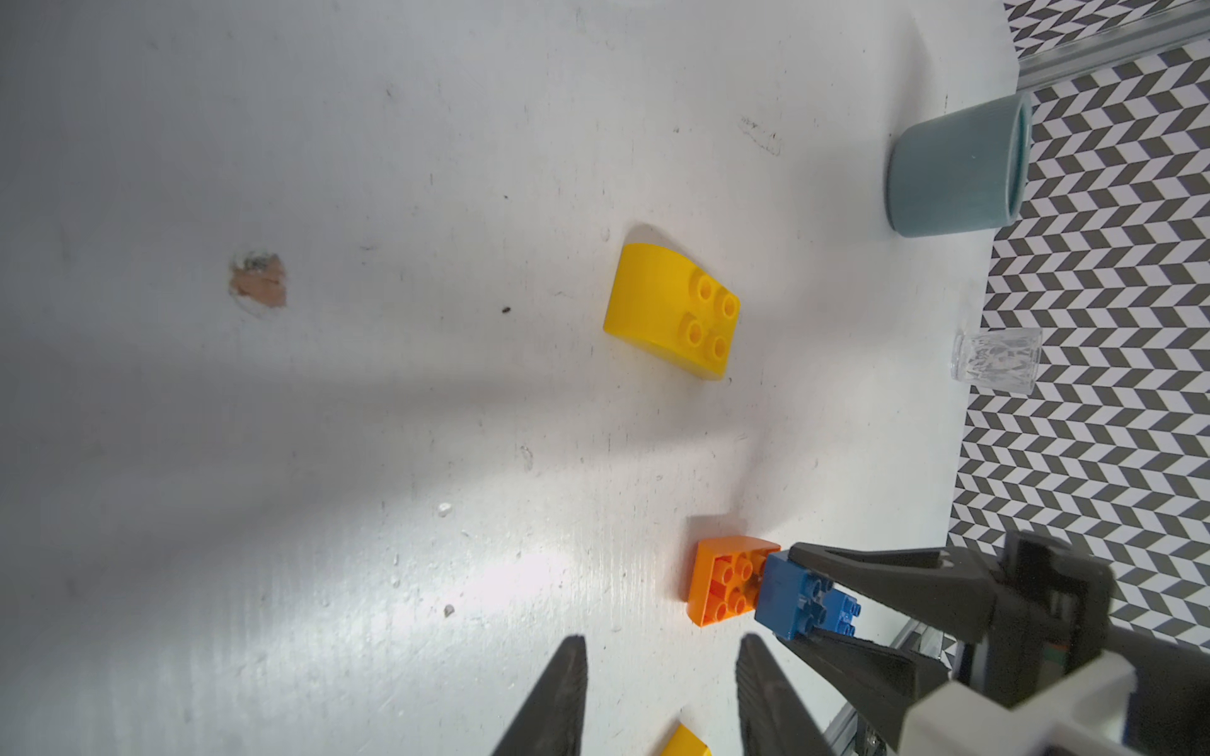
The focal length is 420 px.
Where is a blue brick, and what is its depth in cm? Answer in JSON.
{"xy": [796, 602], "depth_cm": 19.7}
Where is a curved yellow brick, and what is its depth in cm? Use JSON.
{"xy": [668, 307], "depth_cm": 15.8}
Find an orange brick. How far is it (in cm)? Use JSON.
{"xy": [720, 583], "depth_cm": 20.1}
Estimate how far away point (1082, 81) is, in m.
0.588
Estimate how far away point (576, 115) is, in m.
0.142
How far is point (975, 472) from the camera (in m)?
0.696
